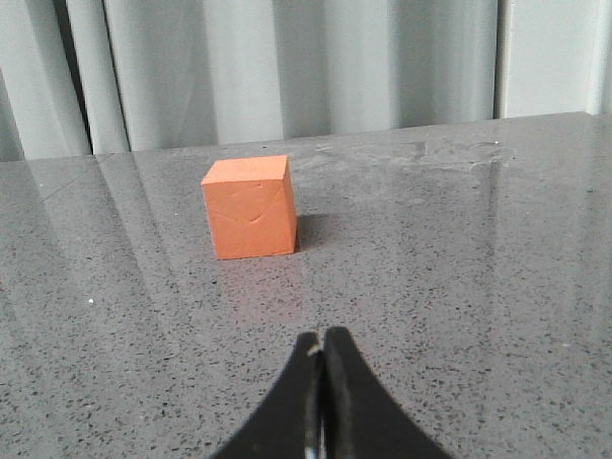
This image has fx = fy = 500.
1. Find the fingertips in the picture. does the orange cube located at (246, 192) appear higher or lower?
Higher.
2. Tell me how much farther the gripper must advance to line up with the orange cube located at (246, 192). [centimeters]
24.8 centimeters.
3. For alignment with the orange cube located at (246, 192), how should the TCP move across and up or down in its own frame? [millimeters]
Left by 58 millimeters, down by 28 millimeters.
